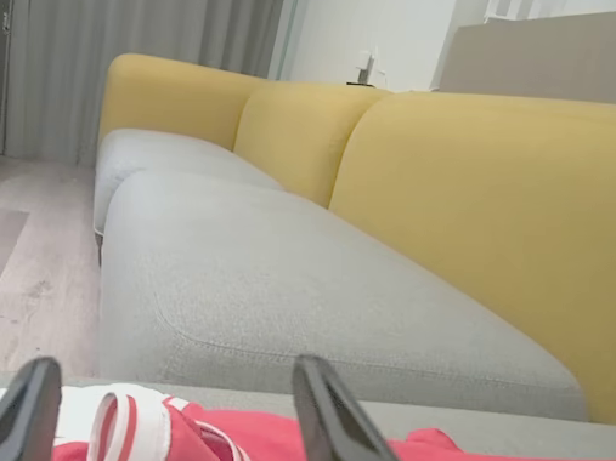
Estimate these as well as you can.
[request] What is the depth value of point <71, 40>?
(a) 11.0 feet
(b) 5.3 feet
[reply] a
[request] What is the depth value of point <339, 186>?
(a) 21.8 feet
(b) 11.2 feet
(c) 5.7 feet
(d) 42.6 feet
[reply] c
[request] What is the depth value of point <514, 29>?
(a) 5.7 feet
(b) 10.7 feet
[reply] a
[request] What is the depth value of point <549, 175>?
(a) 2.2 feet
(b) 1.4 feet
(c) 3.3 feet
(d) 0.9 feet
[reply] c
[request] What is the depth value of point <448, 43>?
(a) 6.6 feet
(b) 9.5 feet
(c) 4.6 feet
[reply] a
[request] What is the depth value of point <589, 55>?
(a) 7.2 feet
(b) 4.8 feet
(c) 2.2 feet
(d) 3.2 feet
[reply] b
